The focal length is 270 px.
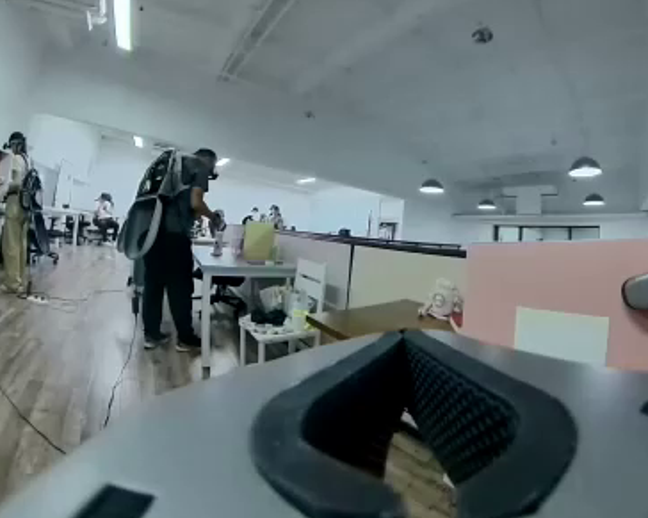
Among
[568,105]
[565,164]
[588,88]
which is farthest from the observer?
[565,164]

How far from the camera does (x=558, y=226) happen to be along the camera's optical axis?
4.90 metres

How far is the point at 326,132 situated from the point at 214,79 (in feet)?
7.51

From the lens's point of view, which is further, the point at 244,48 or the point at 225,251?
the point at 244,48

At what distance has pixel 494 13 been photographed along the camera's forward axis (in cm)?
167.7

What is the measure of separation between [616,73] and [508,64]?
64.29 inches

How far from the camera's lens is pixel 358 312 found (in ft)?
3.94

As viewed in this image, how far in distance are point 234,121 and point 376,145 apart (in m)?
2.99

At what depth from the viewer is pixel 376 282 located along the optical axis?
160.4 cm

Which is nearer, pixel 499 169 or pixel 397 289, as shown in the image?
pixel 397 289

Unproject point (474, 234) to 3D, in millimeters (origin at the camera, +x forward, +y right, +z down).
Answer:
(6252, 3873, -528)

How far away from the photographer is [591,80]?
6.382 feet

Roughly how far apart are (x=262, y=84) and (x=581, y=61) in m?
5.08

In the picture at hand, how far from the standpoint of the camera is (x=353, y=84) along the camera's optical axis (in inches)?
151.54

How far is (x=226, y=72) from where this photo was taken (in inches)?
142.43

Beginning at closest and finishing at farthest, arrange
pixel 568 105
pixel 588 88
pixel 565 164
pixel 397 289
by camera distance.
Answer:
pixel 397 289, pixel 588 88, pixel 568 105, pixel 565 164

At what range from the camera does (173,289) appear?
2.15 meters

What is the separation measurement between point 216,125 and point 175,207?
9.611 ft

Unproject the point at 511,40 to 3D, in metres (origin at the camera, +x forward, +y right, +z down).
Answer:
(1.942, 2.118, -2.553)

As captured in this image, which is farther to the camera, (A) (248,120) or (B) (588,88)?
(A) (248,120)

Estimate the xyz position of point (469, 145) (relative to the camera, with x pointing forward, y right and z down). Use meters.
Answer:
(4.972, 3.176, -2.482)

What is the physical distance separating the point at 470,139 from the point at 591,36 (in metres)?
3.39

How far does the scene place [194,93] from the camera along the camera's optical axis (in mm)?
3858
